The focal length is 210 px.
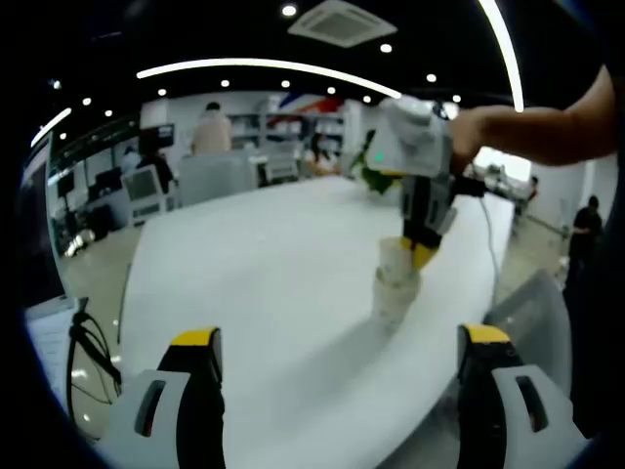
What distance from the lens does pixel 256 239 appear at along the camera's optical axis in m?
0.600

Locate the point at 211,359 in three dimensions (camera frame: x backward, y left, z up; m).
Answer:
(-0.072, 0.057, -0.055)

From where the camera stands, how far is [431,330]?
12.50 inches

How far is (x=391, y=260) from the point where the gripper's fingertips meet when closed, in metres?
0.162

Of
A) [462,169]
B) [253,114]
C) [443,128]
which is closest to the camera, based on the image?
[443,128]

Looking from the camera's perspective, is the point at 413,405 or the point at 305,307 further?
the point at 305,307

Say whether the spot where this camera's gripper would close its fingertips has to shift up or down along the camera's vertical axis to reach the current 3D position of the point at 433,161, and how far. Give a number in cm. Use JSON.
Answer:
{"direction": "up", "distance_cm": 12.1}

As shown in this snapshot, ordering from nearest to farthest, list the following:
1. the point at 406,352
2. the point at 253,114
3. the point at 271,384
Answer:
the point at 271,384, the point at 406,352, the point at 253,114

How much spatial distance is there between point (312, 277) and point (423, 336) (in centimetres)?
26.0

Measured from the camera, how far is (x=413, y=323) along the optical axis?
0.336 meters

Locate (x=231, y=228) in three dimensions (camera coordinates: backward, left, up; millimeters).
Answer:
(-667, 359, 42)

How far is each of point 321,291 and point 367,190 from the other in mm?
864

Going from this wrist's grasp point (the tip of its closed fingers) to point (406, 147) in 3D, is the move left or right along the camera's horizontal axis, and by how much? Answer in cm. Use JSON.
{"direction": "right", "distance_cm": 6.5}

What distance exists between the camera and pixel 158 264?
444 mm

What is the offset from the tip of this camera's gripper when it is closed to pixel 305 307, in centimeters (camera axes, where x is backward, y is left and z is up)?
(-24.6, 5.1, -7.4)

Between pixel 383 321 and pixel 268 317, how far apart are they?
200 millimetres

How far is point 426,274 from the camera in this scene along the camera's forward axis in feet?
1.541

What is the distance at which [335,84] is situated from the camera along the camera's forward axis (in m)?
4.967

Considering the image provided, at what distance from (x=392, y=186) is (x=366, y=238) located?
14.98 inches

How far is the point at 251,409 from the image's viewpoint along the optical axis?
18.7 centimetres

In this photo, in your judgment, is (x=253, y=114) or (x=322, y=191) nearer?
(x=322, y=191)

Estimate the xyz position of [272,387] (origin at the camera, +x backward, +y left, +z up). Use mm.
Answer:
(-224, 84, -202)

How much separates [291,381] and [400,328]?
202 mm

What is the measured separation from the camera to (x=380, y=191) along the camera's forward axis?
0.892m

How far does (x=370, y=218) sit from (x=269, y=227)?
1.223ft

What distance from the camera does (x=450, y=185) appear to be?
0.600ft
